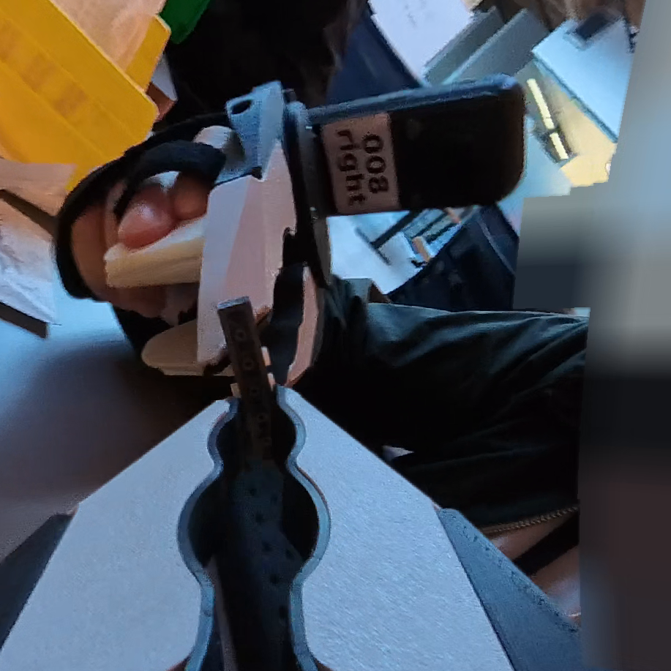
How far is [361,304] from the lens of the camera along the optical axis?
0.502 metres

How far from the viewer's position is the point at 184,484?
0.096 m

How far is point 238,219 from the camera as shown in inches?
6.70

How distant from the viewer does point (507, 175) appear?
258 millimetres

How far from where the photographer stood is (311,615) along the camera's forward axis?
0.072 meters

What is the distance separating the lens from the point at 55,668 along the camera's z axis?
0.060 m

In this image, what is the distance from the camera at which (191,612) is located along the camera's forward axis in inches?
2.77

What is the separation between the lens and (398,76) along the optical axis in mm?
1368

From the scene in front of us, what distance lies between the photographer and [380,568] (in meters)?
0.081
